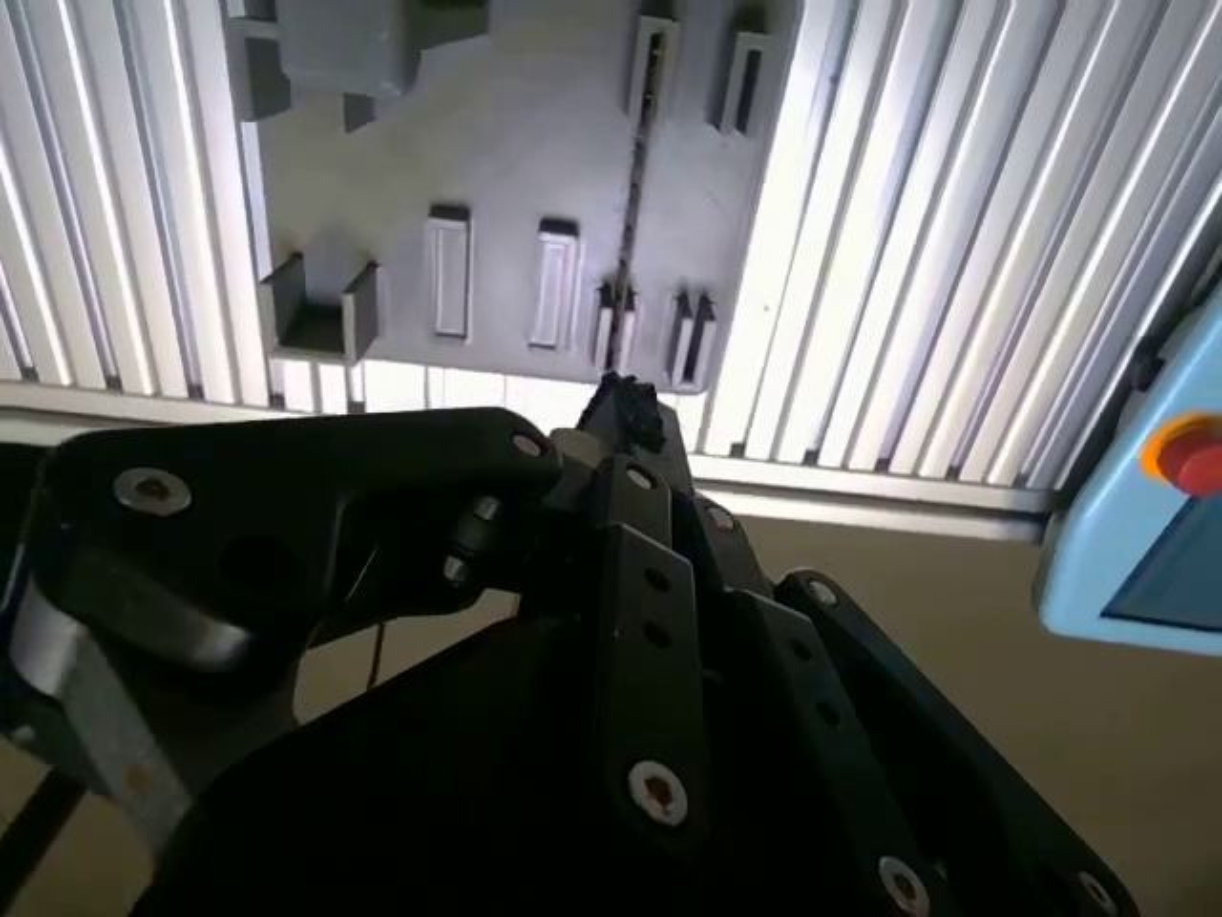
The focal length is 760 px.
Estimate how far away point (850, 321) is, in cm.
36.1
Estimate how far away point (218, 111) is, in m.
0.309
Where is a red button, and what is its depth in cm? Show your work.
Position in the image: (1190, 457)
Endpoints: (1189, 430), (1189, 493)
Span in pixels = 493 - 430 = 63 px
True span ~ 2.9 cm
Depth = focal length * true span / span in pixels = 760 * 2.9 / 63 = 35.0 cm
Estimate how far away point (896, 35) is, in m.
0.295
